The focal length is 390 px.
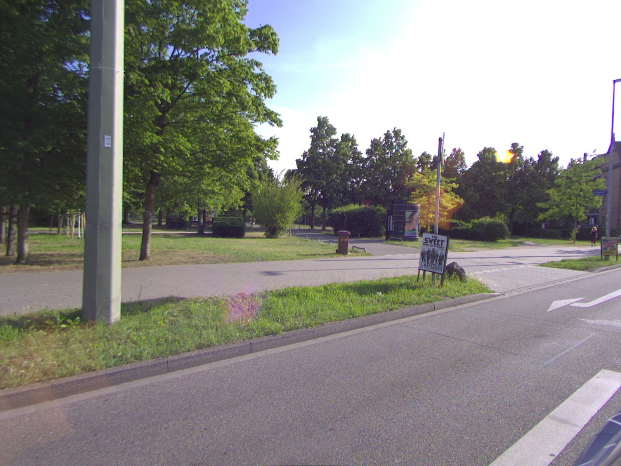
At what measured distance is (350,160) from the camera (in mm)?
56390

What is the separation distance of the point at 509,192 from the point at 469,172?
628cm

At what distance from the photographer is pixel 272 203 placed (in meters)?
28.6

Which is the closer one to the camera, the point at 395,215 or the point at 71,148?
the point at 71,148

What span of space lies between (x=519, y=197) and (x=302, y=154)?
3036cm

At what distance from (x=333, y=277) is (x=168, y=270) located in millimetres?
3942

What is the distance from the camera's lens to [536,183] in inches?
2134

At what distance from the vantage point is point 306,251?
51.6 feet

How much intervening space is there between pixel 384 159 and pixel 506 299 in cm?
4310

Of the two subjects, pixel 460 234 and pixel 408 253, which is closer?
pixel 408 253

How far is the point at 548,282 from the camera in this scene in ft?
36.0

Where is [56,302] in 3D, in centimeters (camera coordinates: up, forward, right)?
(-100, 578, -379)

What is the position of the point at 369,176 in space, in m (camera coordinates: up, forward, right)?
(7.14, 50.89, 7.83)

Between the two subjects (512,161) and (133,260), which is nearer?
(133,260)

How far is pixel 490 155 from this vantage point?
52.9m

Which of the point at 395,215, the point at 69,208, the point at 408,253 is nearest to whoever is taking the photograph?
the point at 408,253

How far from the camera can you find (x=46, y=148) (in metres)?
9.16

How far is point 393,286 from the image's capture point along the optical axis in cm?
835

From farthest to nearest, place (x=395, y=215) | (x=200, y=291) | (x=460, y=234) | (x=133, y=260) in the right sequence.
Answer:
(x=460, y=234), (x=395, y=215), (x=133, y=260), (x=200, y=291)

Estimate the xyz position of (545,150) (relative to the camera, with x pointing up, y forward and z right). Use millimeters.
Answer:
(11684, 56612, 34631)

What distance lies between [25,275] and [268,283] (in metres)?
4.89

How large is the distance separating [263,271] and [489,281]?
615 cm

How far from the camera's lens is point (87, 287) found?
193 inches
